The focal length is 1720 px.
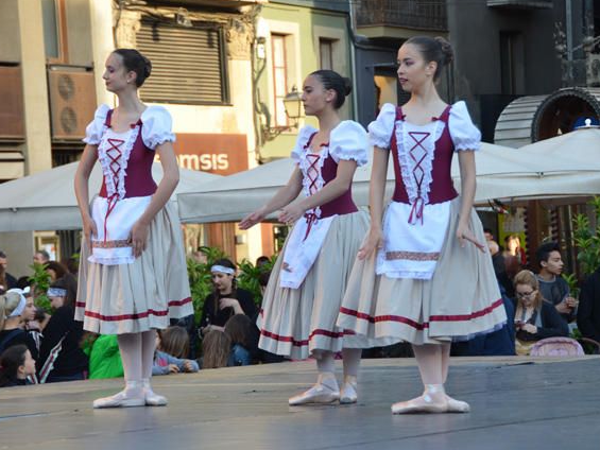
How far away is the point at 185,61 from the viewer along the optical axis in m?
35.0

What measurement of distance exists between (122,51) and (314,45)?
29130 millimetres

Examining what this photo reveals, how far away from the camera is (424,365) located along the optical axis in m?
8.68

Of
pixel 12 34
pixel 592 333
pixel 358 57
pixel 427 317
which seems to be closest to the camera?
pixel 427 317

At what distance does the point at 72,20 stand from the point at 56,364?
62.6ft

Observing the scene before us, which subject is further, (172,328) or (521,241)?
(521,241)

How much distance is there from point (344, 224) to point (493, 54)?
1395 inches

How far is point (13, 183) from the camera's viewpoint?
18647 mm

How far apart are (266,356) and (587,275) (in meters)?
2.97

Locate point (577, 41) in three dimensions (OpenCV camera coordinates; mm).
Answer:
(6894, -4557, 42821)

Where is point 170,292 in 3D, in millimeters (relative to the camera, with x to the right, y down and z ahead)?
(-756, 394, 10057)

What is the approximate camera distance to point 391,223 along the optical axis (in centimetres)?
880

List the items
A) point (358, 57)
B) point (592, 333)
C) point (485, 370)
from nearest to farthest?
point (485, 370) < point (592, 333) < point (358, 57)

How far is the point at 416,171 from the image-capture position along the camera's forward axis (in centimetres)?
870

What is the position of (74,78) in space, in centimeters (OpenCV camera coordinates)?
(-413, -270, 3163)

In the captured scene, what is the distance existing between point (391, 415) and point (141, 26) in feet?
84.8

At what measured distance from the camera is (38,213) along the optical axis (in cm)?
1761

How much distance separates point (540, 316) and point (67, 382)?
157 inches

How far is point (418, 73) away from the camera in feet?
28.6

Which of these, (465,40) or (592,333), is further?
(465,40)

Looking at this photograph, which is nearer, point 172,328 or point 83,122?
point 172,328

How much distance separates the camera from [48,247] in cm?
3092

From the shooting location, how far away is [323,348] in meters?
9.49
